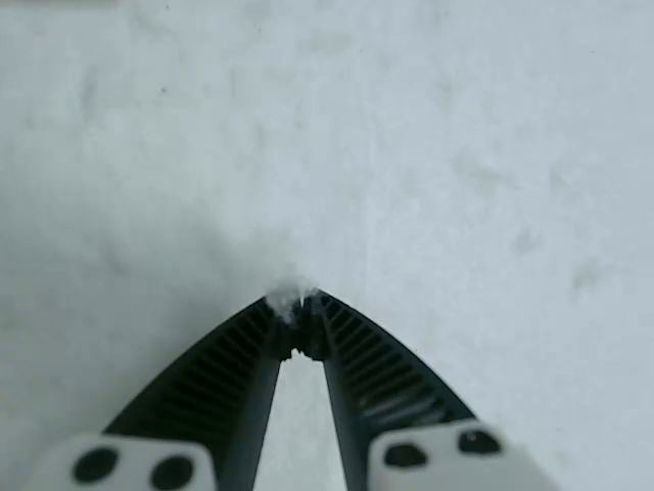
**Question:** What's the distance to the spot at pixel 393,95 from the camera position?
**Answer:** ~17.6 cm

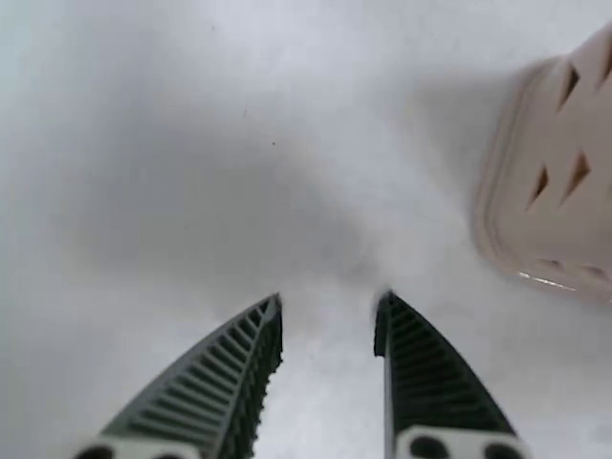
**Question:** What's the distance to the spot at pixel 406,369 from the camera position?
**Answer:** ~9.8 cm

